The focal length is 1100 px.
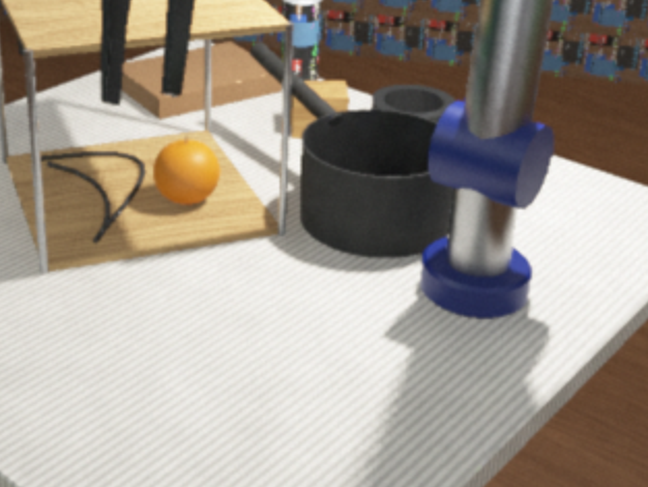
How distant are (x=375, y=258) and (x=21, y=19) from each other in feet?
1.419

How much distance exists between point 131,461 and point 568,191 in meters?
0.655

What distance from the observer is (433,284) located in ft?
3.509

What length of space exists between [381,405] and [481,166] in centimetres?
23.0

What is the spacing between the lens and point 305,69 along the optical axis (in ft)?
4.915

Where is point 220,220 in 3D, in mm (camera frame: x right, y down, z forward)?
(-112, -24, 1184)

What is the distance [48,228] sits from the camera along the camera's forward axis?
3.768ft

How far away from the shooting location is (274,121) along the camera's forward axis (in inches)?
56.37

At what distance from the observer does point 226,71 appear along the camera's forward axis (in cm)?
149.2

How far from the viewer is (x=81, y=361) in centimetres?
97.0

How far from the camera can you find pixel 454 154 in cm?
100.8

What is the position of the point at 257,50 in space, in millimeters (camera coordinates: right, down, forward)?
(-80, -234, 1319)

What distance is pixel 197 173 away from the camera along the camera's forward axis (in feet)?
3.843

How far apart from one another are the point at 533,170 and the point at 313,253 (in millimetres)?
256

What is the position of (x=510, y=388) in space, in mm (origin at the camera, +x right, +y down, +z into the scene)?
(159, 124, 977)

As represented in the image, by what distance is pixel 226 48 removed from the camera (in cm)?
156.8
